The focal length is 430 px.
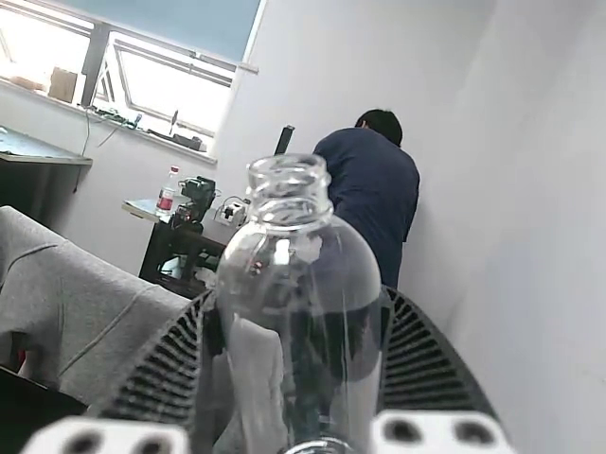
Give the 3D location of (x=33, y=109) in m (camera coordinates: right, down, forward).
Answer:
(-1.576, -0.676, 2.564)

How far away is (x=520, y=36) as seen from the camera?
2.278 metres

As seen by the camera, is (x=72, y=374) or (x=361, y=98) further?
(x=361, y=98)

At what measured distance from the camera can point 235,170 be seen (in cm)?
268.0

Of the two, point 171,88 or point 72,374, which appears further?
point 171,88

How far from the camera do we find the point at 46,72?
2.599 metres

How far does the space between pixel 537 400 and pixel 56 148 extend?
257.1 centimetres

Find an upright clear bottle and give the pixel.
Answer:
(298, 274)

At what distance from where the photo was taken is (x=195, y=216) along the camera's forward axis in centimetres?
180.9

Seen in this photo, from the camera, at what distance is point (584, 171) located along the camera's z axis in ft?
4.475

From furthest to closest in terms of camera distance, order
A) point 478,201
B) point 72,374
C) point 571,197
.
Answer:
point 478,201
point 571,197
point 72,374

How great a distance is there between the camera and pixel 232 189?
8.835ft

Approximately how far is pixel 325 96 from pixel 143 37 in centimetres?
114.1

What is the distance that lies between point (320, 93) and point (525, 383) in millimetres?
1963

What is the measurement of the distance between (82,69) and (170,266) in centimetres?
149.7

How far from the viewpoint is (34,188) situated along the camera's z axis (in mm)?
2298

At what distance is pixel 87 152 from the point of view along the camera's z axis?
2.598 m

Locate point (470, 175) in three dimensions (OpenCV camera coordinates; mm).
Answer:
(914, -249, 2279)
